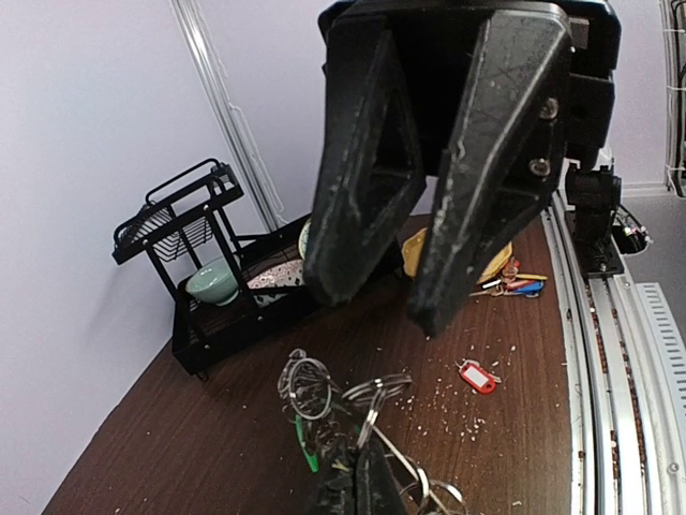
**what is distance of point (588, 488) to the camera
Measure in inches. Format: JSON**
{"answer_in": 10}

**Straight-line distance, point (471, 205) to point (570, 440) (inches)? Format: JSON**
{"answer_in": 14}

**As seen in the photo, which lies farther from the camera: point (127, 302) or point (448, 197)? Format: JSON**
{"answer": "point (127, 302)"}

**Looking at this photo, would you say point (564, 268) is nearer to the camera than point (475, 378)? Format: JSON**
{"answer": false}

